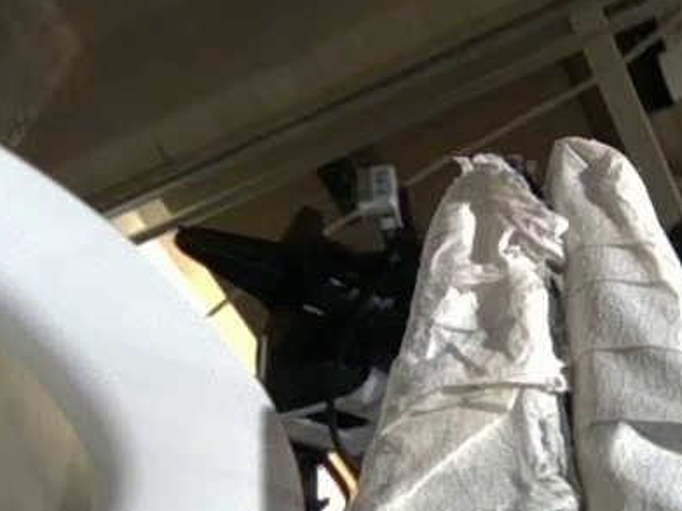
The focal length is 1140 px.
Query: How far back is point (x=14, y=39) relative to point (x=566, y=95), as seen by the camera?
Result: In this image, point (x=14, y=39) is behind point (x=566, y=95) by roughly 0.37 m.
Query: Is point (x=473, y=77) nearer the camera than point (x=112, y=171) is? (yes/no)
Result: yes
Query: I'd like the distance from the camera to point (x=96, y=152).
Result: Measured from the camera, point (x=96, y=152) is 1.50 m away.
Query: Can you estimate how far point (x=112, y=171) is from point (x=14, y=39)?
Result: Taking depth into account, point (x=14, y=39) and point (x=112, y=171) are 0.37 m apart.
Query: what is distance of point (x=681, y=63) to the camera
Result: The distance from the camera to point (x=681, y=63) comes out to 1.56 m.
